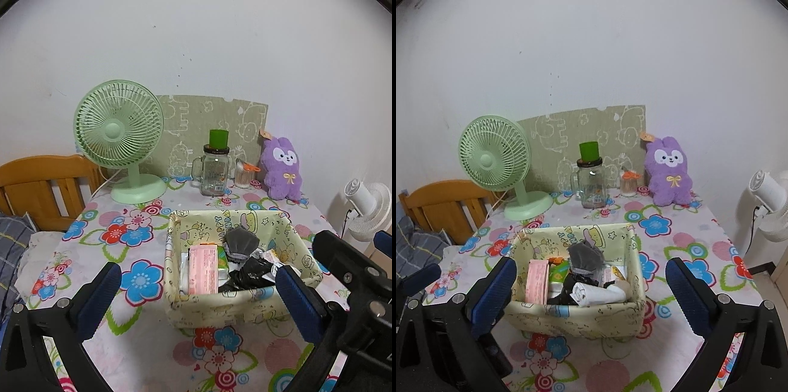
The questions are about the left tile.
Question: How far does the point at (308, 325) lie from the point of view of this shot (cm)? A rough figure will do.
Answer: 6 cm.

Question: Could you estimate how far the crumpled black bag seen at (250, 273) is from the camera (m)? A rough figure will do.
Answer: 0.21 m.

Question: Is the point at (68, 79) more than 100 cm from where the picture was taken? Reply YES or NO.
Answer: NO.

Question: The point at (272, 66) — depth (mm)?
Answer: 474 mm.

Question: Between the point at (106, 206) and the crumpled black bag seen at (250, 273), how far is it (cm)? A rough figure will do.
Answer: 42 cm.

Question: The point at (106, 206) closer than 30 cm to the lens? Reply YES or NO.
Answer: NO.

